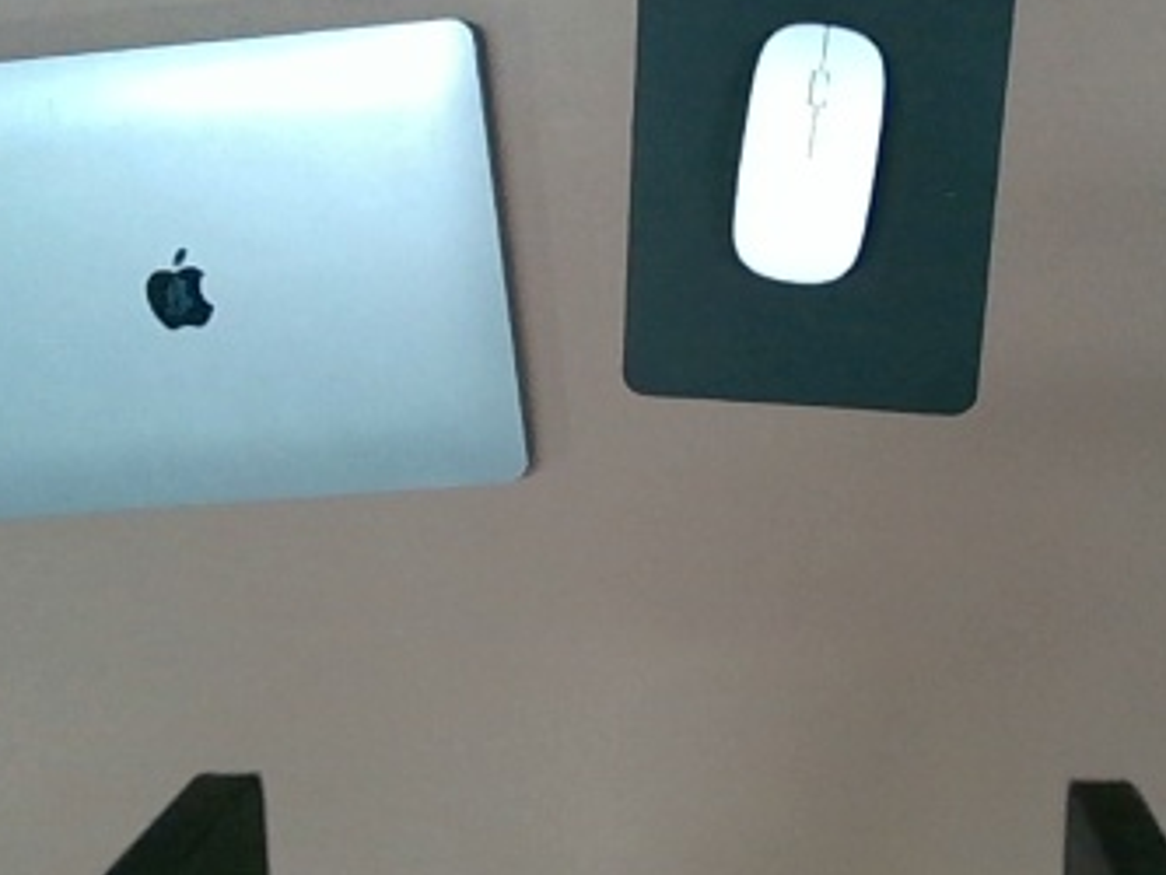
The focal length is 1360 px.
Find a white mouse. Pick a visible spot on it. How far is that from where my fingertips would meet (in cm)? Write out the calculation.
Where the fingertips would meet: at (664, 849), depth ≈ 16.4 cm
White mouse: at (821, 75), depth ≈ 58.0 cm
Ahead = object depth - fingertip depth = 58.0 - 16.4 = 41.6 cm
Right of the fingertips ≈ 4.1 cm
Down from the fingertips ≈ -17.4 cm
Total distance = sqrt(ahead^2 + right^2 + down^2) = sqrt(41.6^2 + 4.1^2 + (-17.4)^2) = 45.3 cm
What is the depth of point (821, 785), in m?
0.678
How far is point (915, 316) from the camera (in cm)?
62.5
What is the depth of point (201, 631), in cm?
66.7
